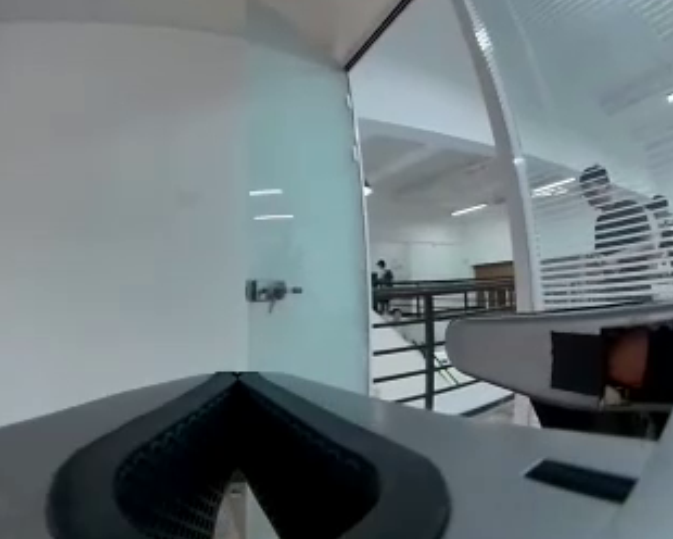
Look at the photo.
**Question:** Range to the spot at pixel (216, 296)?
**Answer:** 152.8 centimetres from the camera.

**Question:** What is the distance between the camera and the spot at pixel (348, 192)?
**Answer:** The depth is 172.9 centimetres.

**Question:** At what distance from the camera does the spot at pixel (29, 51) appear?
**Answer:** 100.2 centimetres or so.

